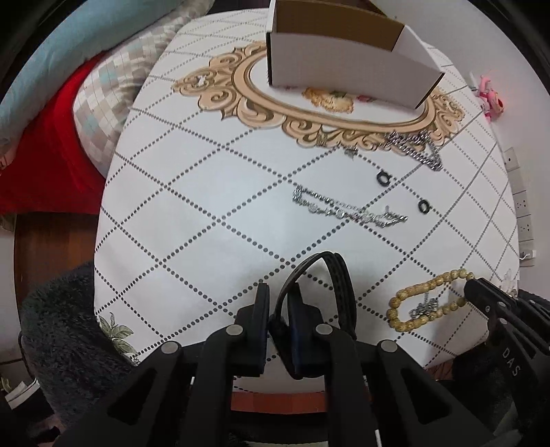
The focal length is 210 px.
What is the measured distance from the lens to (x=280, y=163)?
17.0 cm

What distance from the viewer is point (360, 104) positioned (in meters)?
0.181

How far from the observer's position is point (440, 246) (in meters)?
0.159

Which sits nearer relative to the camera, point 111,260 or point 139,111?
point 111,260

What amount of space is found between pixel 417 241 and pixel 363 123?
124 mm

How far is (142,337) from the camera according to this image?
14.9cm

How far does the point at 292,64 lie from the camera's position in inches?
6.00

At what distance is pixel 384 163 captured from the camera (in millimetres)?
170

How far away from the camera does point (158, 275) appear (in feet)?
0.515

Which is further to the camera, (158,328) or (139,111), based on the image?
(139,111)

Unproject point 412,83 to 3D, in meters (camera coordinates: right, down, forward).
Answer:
(0.142, -0.157, 0.143)

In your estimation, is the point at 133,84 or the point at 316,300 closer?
the point at 316,300

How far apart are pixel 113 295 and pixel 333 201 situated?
222 millimetres

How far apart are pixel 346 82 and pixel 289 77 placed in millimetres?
58

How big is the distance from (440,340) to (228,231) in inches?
9.18

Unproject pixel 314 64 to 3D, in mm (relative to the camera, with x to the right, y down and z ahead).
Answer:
(36, -160, 150)

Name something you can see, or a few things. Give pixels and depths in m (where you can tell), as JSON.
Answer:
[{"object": "black band bracelet", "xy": [339, 282]}, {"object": "heavy silver chain", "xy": [416, 151]}, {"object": "silver crystal chain", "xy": [344, 208]}, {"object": "white dotted tablecloth", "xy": [206, 206], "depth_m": 0.165}, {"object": "open white cardboard box", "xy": [344, 69], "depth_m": 0.151}]

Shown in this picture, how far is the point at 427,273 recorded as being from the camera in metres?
0.156
